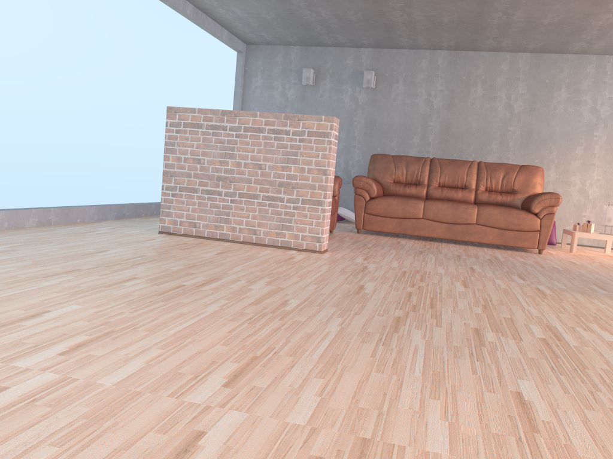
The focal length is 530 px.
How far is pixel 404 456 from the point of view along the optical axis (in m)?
1.15

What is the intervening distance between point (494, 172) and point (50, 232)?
4775 millimetres

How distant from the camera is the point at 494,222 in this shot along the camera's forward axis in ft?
18.3

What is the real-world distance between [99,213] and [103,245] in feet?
4.97

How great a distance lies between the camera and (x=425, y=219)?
228 inches

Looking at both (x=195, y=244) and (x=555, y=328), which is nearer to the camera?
(x=555, y=328)

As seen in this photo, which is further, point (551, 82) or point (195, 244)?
point (551, 82)

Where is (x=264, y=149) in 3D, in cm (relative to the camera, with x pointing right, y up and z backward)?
(-33, 63, -418)

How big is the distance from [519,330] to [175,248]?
236 centimetres

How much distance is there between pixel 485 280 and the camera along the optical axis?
11.7 feet

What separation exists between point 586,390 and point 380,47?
651 cm

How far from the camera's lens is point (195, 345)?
1745 millimetres

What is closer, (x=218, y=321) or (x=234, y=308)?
(x=218, y=321)

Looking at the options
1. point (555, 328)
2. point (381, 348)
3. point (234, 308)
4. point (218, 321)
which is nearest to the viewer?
point (381, 348)

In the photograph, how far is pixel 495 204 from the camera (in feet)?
20.2

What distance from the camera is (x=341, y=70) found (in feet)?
25.0

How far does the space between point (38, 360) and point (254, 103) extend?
6.87m

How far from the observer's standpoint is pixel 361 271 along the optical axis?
3471 mm

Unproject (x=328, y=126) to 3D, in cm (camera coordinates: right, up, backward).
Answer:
(17, 79, -404)

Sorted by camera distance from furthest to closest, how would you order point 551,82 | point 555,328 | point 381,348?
point 551,82, point 555,328, point 381,348

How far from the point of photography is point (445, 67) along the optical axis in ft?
23.9

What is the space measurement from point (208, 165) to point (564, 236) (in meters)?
4.54

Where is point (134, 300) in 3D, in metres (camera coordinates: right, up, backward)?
(-0.72, -0.30, -2.23)
